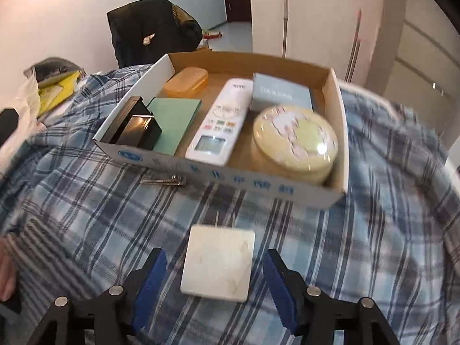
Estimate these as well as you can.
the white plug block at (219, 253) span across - 5cm
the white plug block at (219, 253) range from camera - 13cm
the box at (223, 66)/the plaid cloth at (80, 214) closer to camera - the plaid cloth
